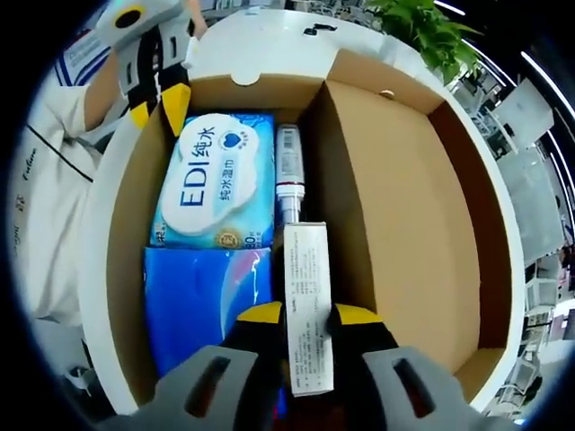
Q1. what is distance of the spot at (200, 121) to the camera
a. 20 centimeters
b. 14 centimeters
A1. b

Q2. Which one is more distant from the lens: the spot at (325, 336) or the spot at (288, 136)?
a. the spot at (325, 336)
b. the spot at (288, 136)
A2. b

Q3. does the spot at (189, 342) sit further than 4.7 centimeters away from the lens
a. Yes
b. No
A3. a

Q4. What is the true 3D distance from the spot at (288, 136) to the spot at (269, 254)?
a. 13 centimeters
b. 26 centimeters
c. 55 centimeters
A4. a

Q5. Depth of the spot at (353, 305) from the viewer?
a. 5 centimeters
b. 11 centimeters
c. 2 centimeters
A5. b

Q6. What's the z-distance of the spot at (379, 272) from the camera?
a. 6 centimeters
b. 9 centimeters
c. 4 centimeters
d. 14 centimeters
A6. b

